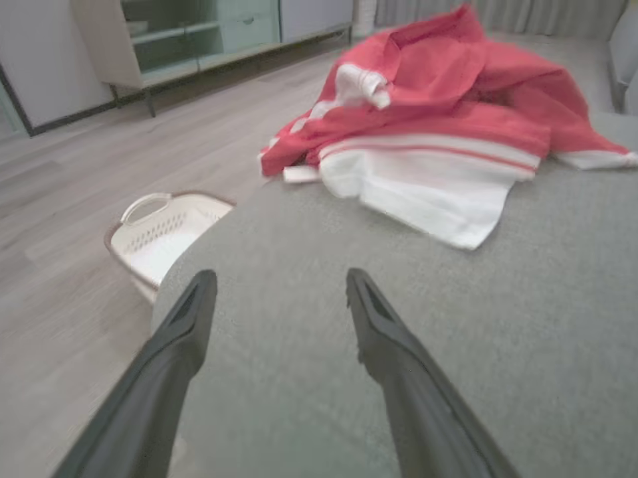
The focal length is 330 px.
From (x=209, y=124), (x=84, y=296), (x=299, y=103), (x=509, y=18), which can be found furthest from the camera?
(x=509, y=18)

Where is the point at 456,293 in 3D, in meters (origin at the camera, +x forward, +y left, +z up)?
(0.186, -0.075, -0.030)

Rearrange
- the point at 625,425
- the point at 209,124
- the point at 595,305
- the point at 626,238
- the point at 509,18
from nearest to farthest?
the point at 625,425, the point at 595,305, the point at 626,238, the point at 209,124, the point at 509,18

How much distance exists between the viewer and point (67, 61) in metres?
1.385

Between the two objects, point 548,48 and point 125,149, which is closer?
point 125,149

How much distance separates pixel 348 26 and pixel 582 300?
3045 millimetres

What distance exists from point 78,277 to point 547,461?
857mm

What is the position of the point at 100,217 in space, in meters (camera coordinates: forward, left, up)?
(0.876, 0.634, 0.064)

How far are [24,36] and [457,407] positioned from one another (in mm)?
1948

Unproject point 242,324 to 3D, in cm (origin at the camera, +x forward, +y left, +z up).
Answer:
(19.0, 4.6, -5.2)

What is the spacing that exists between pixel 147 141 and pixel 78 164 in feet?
0.918

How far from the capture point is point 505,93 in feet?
0.891

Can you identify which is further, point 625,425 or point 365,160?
point 365,160

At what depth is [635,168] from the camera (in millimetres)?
266

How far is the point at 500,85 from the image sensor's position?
26.3 cm

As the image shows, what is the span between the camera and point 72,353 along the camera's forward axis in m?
0.541

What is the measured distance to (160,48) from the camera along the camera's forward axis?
4.983ft

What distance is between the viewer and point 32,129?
53.47 inches

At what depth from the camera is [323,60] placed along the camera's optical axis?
2.350 meters

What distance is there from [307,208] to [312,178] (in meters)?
0.038

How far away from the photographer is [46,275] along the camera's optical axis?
2.267ft

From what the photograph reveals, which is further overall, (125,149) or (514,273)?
(125,149)

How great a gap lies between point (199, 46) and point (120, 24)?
46.4 centimetres
